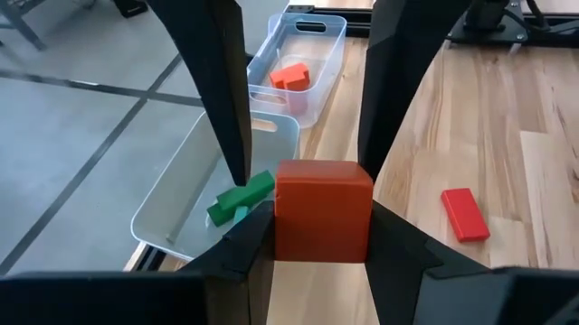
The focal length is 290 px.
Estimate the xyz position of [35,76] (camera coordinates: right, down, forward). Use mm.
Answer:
(-2234, -780, 2533)

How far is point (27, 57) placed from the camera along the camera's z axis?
8.991 ft

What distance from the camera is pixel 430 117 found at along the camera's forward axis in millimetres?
440

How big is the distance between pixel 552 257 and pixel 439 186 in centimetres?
13.0

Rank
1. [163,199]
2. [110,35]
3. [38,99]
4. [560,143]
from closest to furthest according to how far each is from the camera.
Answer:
1. [163,199]
2. [560,143]
3. [38,99]
4. [110,35]

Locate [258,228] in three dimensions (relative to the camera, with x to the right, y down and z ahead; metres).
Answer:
(-0.009, 0.017, 0.080)

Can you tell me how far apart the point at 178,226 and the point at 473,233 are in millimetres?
349

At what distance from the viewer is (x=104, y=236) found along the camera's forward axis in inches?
58.17

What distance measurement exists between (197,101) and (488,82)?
184.7cm

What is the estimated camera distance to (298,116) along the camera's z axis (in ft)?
1.45

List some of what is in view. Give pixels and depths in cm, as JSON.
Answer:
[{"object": "orange-red block", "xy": [322, 203], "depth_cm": 9.1}, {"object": "green block", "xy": [241, 199], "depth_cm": 36.4}]

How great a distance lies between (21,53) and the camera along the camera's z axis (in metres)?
2.80

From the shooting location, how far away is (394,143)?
0.42 m

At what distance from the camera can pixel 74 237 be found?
1498 mm

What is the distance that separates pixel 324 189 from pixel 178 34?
6.0 centimetres

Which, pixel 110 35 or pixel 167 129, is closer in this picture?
pixel 167 129

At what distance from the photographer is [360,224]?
0.09 metres

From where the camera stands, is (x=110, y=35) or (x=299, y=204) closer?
(x=299, y=204)
